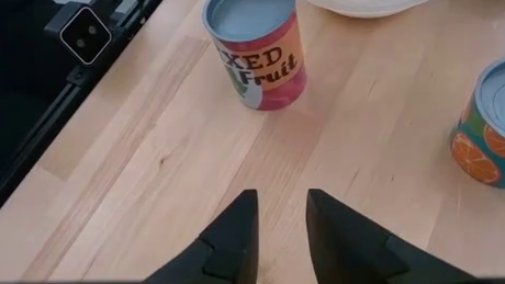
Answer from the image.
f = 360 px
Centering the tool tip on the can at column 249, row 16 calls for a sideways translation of 13 millimeters to the left.
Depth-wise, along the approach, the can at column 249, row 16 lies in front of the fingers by 162 millimeters.
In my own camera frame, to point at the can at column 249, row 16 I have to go up.
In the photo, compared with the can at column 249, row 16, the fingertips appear lower.
